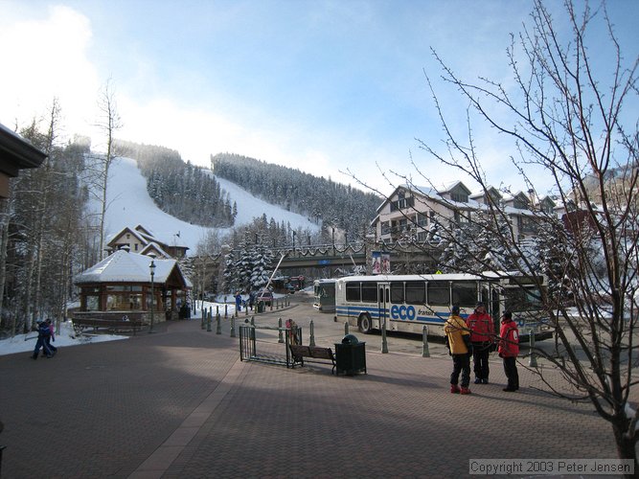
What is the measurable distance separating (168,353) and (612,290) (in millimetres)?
16400

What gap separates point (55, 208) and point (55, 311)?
23.5 feet

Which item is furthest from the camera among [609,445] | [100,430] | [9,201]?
[9,201]

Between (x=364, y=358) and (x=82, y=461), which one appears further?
(x=364, y=358)

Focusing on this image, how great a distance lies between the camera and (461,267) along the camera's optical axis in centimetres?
353

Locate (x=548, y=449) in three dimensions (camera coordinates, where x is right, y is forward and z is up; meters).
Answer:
(2.84, 5.66, -2.61)

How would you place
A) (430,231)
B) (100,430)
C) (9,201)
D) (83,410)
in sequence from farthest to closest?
(9,201) > (83,410) > (100,430) > (430,231)

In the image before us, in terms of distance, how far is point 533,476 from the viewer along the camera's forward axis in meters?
4.84

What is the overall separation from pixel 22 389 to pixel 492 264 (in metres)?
11.6

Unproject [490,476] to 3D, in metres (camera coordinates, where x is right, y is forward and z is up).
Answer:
(1.88, 4.98, -2.59)

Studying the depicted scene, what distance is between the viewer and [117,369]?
1362cm

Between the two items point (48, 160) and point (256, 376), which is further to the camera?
point (48, 160)

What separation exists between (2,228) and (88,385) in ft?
45.2

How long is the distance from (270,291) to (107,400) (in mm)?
59930

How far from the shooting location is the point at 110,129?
37.9 m

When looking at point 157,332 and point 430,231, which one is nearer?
point 430,231

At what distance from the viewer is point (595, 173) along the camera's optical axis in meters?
3.06

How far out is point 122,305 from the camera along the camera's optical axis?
105 ft

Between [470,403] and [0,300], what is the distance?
67.6 feet

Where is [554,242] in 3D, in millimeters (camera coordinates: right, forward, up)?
(1808, 3510, -26)

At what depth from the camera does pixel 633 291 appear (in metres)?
2.86

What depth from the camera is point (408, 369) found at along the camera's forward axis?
39.5ft

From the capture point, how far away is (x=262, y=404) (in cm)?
859
